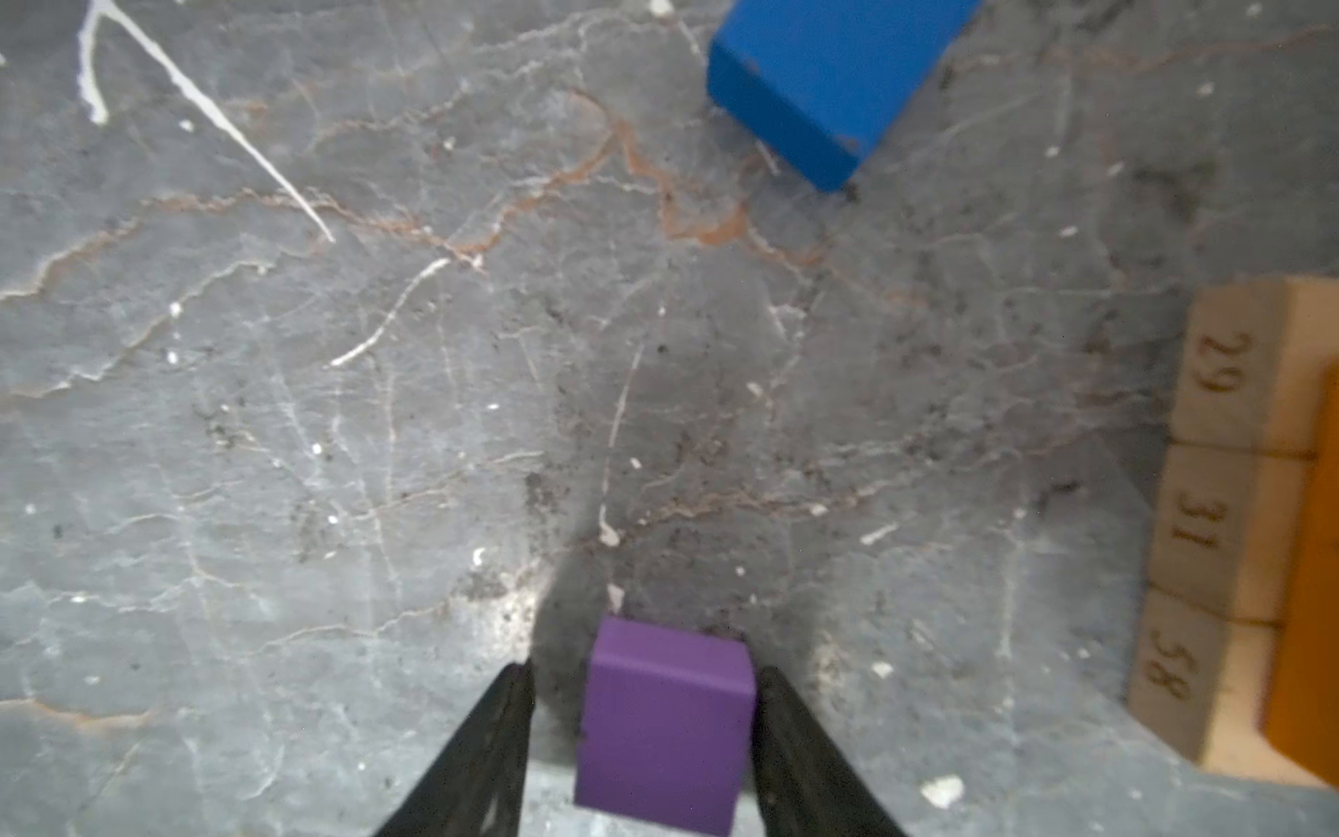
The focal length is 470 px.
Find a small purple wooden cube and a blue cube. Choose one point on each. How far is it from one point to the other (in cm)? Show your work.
Small purple wooden cube: at (667, 716), depth ≈ 8.4 cm
Blue cube: at (816, 68), depth ≈ 7.0 cm
Difference across the image ≈ 10.1 cm
Depth difference = 8.4 − 7.0 = 1.4 cm
Total distance = √(difference across the image² + depth difference²) = √(10.1² + 1.4²) = 10.2 cm
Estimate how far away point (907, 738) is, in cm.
9.5
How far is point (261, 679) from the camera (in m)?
0.108
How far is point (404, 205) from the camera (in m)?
0.094
